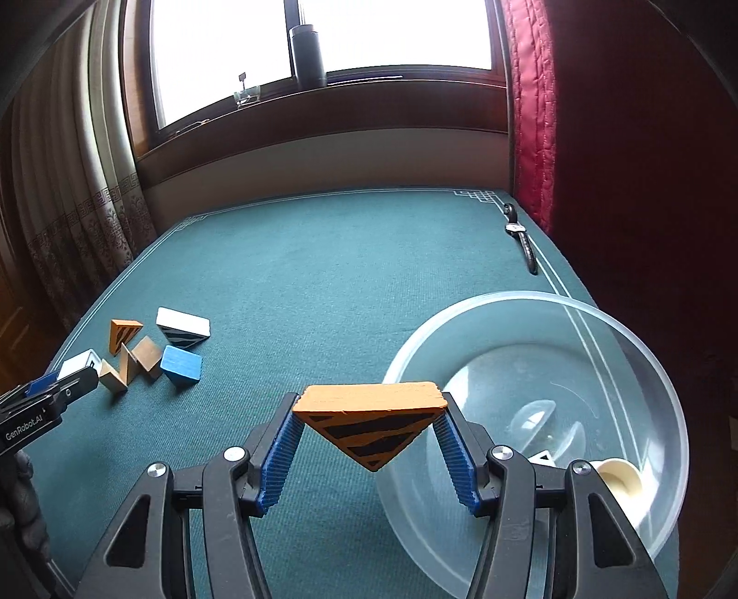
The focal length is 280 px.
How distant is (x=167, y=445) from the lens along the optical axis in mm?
168

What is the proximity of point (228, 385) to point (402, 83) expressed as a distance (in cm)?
61.0

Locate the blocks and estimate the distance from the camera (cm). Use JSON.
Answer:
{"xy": [180, 363], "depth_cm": 21.1}

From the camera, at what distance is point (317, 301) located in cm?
28.0

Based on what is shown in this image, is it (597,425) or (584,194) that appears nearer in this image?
(597,425)

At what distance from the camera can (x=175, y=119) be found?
55.2 cm

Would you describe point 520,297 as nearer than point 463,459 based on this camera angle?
No

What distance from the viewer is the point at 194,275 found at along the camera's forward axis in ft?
1.164

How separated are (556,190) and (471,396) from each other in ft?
1.086

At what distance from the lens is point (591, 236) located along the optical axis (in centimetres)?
32.2

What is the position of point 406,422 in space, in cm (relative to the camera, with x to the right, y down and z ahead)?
(1.3, 3.6, 9.8)

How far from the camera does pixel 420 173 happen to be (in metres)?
0.545

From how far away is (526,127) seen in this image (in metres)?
0.337

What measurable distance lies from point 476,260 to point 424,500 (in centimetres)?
26.2

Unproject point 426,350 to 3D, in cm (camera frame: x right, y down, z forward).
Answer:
(3.8, 1.8, 18.8)

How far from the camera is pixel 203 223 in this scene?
0.527 meters

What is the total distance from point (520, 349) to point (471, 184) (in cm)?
47.3
